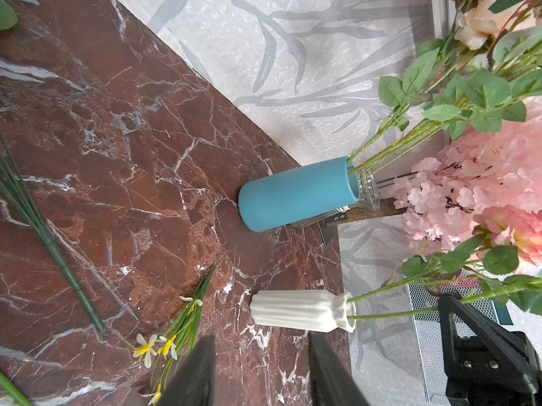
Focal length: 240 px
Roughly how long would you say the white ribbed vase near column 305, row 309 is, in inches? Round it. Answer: 7 in
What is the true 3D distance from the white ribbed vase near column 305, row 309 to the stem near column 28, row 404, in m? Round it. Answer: 0.32 m
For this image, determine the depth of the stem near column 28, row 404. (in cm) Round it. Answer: 20 cm
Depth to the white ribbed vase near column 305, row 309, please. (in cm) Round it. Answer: 37 cm
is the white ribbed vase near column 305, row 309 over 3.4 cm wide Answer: yep
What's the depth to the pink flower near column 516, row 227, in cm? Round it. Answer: 26 cm
